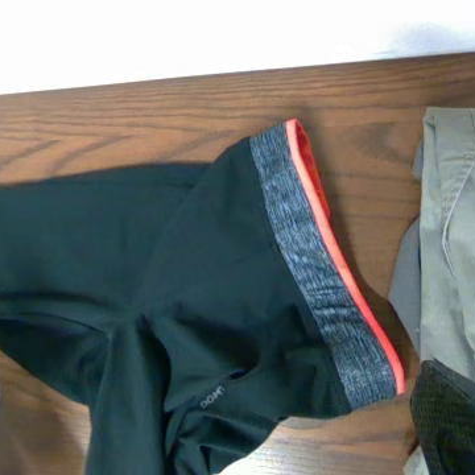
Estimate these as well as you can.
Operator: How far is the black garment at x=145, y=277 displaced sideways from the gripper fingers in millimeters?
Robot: Left 60 mm
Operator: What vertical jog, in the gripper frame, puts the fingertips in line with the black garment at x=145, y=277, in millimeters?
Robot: Down 143 mm
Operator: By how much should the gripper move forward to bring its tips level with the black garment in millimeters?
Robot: 296 mm
